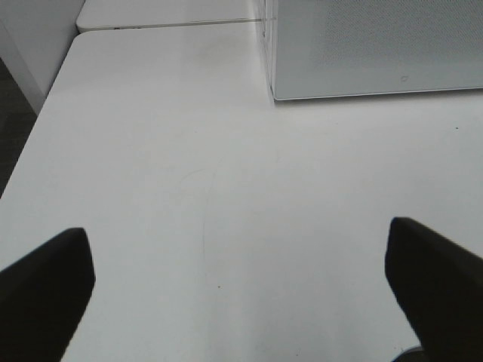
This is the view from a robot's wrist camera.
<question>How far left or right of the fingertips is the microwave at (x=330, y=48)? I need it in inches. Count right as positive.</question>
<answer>4.7</answer>
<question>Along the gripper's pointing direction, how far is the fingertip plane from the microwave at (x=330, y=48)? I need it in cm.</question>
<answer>38.2</answer>
